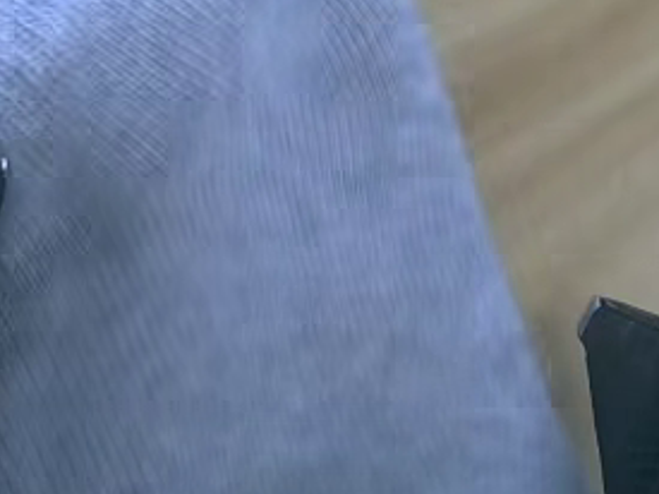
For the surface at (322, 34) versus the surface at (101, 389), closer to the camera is the surface at (101, 389).
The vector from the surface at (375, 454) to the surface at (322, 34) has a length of 5.3 cm.
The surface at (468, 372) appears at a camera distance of 11.6 cm.
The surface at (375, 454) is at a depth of 10.7 cm.
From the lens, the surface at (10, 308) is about 9.4 cm away.
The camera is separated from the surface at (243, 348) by 10.5 cm.
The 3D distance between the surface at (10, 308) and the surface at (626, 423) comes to 6.3 cm.
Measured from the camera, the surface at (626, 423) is 9.8 cm away.
